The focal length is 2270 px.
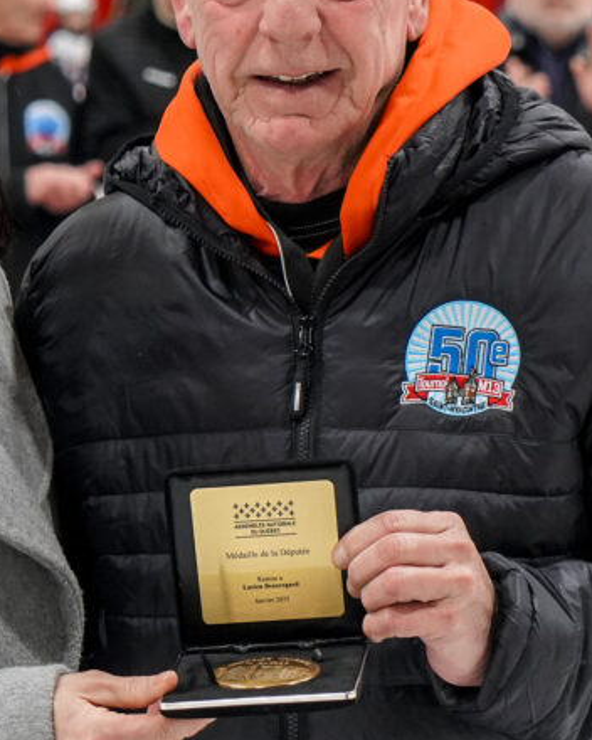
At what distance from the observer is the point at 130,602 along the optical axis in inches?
62.8

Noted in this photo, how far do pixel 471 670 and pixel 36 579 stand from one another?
300 mm

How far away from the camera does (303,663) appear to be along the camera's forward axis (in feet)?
4.57

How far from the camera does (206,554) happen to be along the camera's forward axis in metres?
1.43

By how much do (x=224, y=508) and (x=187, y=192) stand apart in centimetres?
30

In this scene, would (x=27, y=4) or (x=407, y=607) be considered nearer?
(x=407, y=607)

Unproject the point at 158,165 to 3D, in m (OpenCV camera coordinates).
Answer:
(-0.10, -0.15, 1.67)

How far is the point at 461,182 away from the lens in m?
1.56

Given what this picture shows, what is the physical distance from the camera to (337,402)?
154 cm

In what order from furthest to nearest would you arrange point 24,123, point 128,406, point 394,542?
point 24,123
point 128,406
point 394,542

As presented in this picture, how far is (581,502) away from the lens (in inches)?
62.0

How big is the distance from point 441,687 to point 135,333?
34cm

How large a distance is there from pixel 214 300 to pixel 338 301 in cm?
9

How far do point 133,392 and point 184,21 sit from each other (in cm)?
27

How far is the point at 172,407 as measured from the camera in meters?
1.59

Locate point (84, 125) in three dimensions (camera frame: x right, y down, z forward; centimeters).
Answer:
(-47, -54, 502)

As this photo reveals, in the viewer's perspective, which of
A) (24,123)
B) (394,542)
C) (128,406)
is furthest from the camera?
(24,123)

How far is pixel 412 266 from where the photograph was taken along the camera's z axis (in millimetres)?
1562

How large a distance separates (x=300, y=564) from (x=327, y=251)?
26 cm

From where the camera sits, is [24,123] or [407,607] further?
[24,123]

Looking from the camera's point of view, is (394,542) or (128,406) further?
(128,406)

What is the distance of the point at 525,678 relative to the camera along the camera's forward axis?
4.67 ft

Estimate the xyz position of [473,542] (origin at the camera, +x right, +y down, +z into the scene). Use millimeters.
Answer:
(113, 110, 1464)
